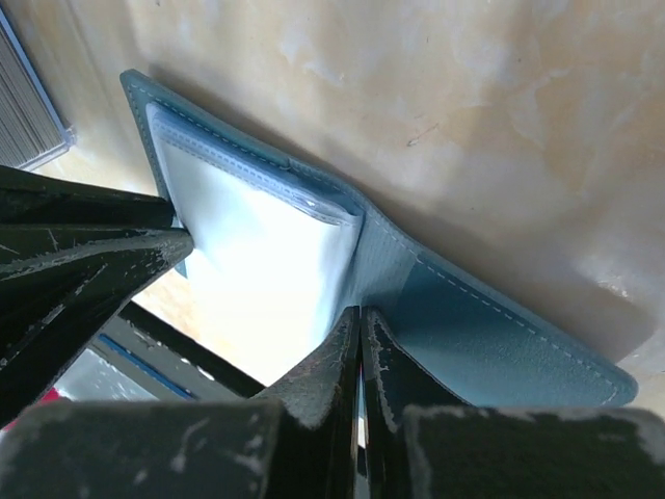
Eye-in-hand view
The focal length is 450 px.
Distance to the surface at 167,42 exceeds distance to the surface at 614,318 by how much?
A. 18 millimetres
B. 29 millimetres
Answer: B
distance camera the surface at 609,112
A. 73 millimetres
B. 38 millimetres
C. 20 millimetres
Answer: A
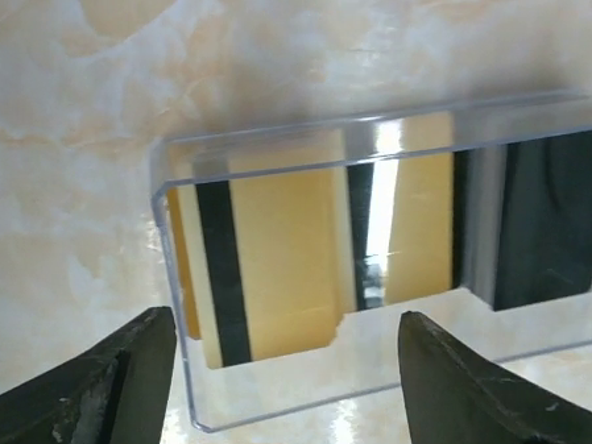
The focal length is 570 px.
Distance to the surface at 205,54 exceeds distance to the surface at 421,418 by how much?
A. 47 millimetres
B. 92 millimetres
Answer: B
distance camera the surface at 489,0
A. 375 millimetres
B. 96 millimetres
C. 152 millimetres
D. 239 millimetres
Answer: D
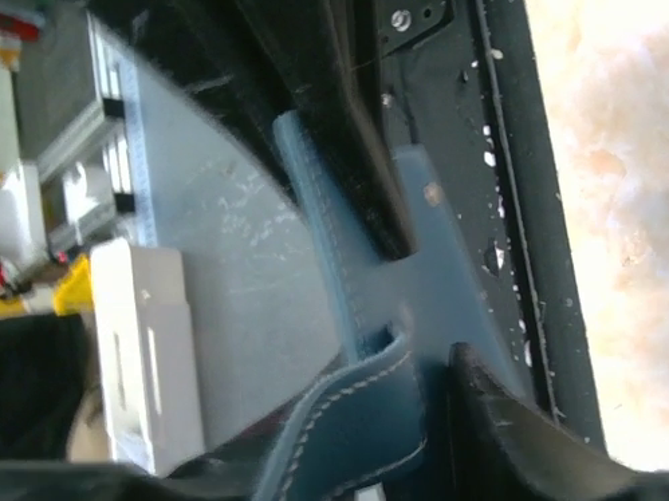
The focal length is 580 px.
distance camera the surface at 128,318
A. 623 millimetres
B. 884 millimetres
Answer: A
